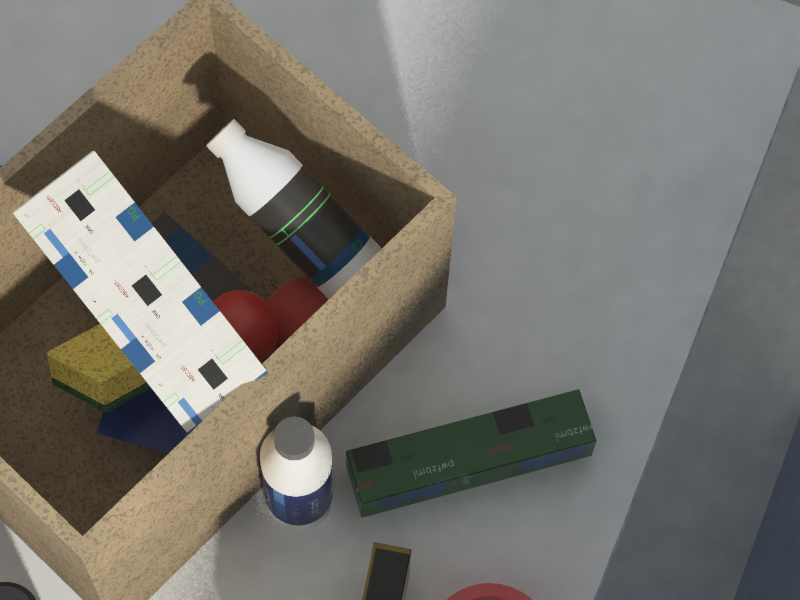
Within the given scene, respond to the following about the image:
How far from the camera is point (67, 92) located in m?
1.859

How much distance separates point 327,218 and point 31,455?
0.322 metres

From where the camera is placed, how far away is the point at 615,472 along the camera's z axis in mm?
1740

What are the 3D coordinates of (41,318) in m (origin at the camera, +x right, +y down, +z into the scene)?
(-0.297, 0.015, 1.777)

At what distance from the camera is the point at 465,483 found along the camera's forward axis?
1714mm

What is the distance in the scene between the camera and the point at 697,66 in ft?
6.166

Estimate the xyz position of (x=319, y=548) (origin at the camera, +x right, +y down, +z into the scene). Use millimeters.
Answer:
(-64, 198, 1712)

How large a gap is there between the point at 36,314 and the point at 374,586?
38.6cm

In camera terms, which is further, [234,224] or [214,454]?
[234,224]

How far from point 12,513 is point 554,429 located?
42.9 centimetres

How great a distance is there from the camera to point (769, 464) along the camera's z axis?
2.690 metres

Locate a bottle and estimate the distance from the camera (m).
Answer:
[293, 209], 1.626 m

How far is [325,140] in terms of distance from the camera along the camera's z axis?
5.496ft

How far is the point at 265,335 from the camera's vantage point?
1.632 meters

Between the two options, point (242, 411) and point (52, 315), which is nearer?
point (242, 411)

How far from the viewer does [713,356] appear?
274.2 centimetres

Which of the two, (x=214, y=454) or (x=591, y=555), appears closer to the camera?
(x=214, y=454)

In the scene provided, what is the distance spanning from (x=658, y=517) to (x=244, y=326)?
115.4cm
